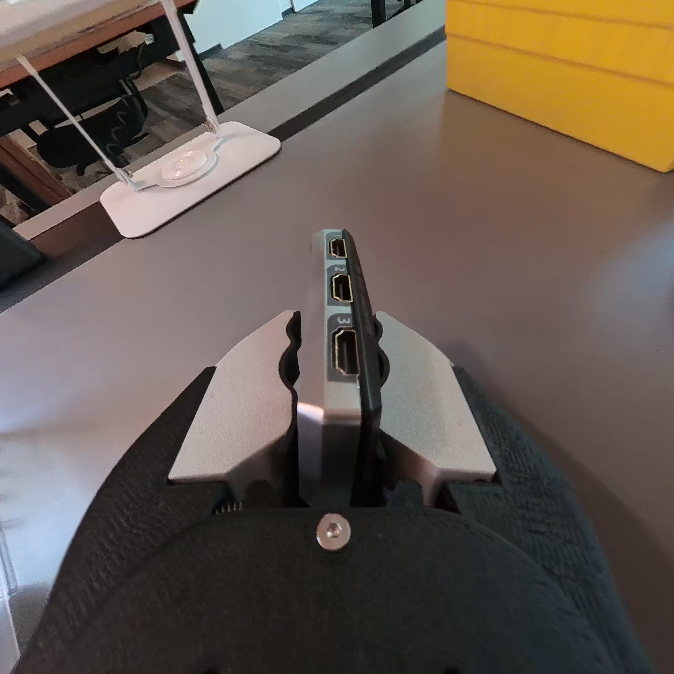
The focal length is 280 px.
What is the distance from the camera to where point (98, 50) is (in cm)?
114.5

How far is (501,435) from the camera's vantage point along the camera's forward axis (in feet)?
0.231

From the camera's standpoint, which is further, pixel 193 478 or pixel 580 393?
pixel 580 393

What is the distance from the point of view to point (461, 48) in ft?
1.013

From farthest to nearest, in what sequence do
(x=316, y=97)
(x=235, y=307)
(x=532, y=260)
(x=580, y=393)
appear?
(x=316, y=97), (x=235, y=307), (x=532, y=260), (x=580, y=393)

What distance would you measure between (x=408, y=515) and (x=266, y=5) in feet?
17.757

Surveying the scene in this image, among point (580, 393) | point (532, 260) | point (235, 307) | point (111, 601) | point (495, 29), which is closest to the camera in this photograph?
point (111, 601)

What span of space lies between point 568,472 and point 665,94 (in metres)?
0.264

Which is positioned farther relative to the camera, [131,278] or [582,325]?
[131,278]

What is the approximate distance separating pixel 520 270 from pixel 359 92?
38.1cm

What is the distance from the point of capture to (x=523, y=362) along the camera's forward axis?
0.168 metres

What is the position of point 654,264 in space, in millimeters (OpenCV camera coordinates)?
(204, -46, 183)

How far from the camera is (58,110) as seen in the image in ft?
3.706

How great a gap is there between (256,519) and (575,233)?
268 millimetres

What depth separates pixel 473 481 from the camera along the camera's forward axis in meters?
0.062

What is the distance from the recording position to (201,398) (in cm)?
8.1

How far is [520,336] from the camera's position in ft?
0.578

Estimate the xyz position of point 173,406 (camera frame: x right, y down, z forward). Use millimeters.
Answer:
(-46, 19, 79)

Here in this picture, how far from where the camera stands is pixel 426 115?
0.338 metres

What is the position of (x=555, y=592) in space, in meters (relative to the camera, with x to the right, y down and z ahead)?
(0.033, 0.038, 0.043)

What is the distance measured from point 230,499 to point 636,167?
35.7cm

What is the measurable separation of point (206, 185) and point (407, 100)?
28.0 cm
